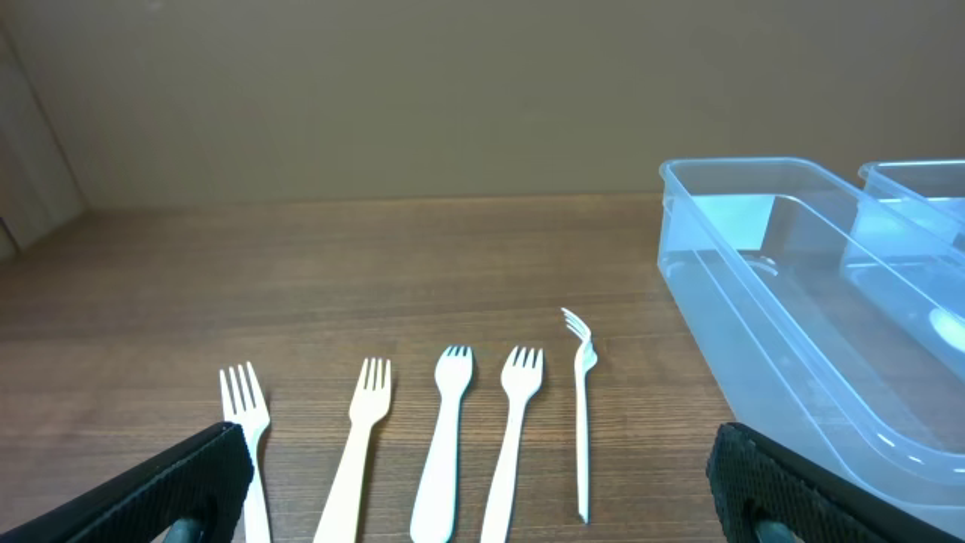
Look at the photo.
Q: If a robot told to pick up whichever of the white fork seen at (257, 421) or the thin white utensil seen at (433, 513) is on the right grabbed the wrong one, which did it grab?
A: the white fork
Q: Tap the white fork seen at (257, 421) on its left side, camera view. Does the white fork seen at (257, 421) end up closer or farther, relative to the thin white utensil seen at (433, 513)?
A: closer
